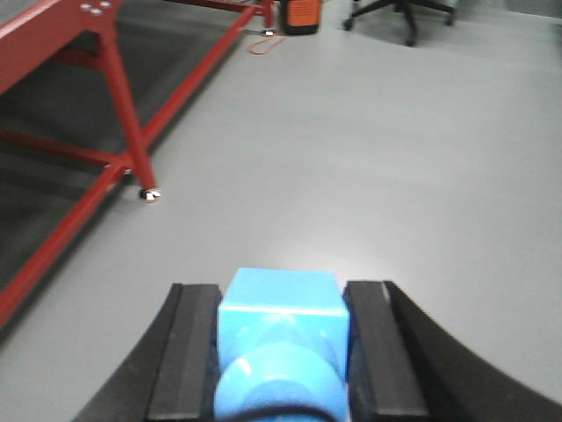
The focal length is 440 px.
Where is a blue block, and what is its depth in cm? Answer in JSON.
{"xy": [284, 320], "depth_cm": 10.6}
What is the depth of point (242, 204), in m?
1.62
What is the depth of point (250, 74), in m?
2.25
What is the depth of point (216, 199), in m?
1.64
